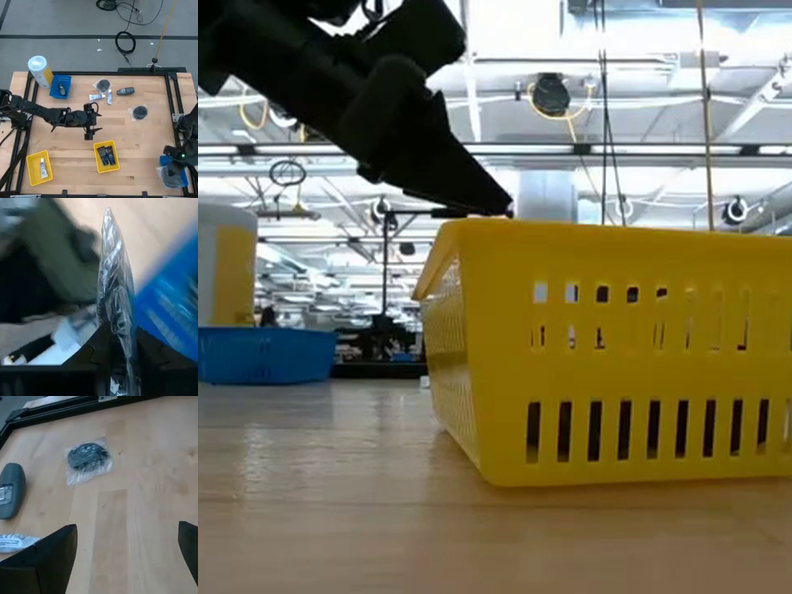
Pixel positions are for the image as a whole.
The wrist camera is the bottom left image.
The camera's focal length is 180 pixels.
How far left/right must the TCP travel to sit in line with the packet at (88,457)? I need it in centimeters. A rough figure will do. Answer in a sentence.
Laterally, the packet at (88,457) lies away from the gripper tips by 5 cm to the left.
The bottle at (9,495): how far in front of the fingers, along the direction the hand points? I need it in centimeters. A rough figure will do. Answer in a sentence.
The gripper's remaining advance to be level with the bottle at (9,495) is 20 cm.
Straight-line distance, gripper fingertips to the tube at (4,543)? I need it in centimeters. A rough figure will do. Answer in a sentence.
The tube at (4,543) is located 24 cm from the end effector's fingertips.
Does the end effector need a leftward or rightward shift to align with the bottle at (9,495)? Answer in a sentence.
Relative to the end effector, the bottle at (9,495) falls on the left.
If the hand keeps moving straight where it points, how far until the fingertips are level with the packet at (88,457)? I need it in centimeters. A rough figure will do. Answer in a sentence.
The fingertips would come level with the packet at (88,457) after a forward move of 26 cm.
